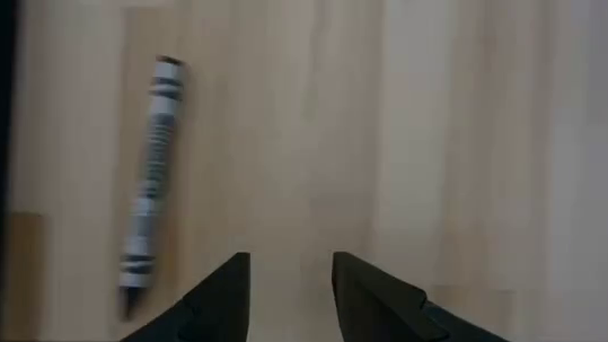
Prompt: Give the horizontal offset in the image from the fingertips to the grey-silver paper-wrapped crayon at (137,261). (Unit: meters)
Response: Left by 0.055 m

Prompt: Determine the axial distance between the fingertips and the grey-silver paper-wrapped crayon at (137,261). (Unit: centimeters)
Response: 1.5 cm

